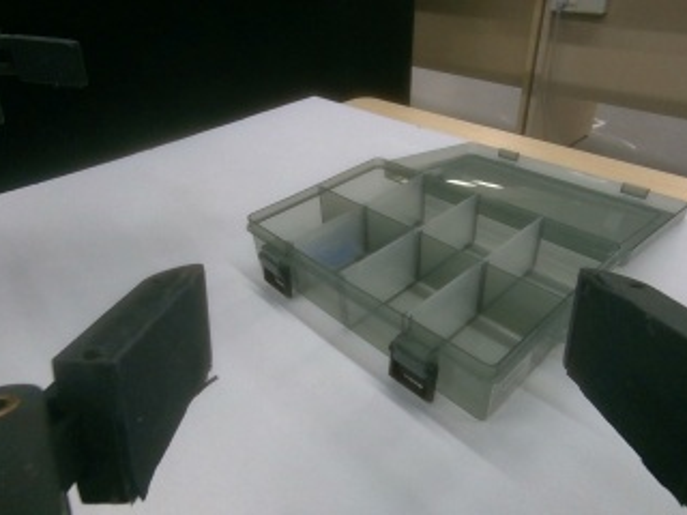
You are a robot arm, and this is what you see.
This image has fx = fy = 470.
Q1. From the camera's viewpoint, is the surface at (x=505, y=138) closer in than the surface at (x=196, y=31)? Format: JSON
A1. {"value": true}

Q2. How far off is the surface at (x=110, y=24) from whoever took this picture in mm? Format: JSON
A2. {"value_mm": 804}

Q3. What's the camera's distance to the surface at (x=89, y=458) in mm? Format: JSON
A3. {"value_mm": 61}

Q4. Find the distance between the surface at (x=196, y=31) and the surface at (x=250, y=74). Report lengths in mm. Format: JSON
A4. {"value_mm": 152}

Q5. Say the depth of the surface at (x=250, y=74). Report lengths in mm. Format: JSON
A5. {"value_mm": 1042}

